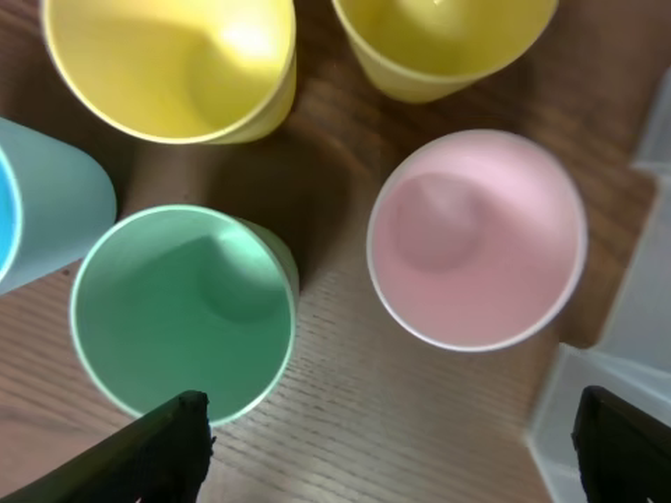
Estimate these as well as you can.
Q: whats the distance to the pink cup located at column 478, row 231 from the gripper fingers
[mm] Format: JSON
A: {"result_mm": 162}
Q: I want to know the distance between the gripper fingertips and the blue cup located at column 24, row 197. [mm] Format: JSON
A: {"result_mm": 138}
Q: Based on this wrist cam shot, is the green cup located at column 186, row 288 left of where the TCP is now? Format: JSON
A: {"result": true}
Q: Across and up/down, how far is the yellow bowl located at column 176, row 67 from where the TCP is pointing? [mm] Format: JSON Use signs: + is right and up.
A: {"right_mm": -94, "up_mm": 57}
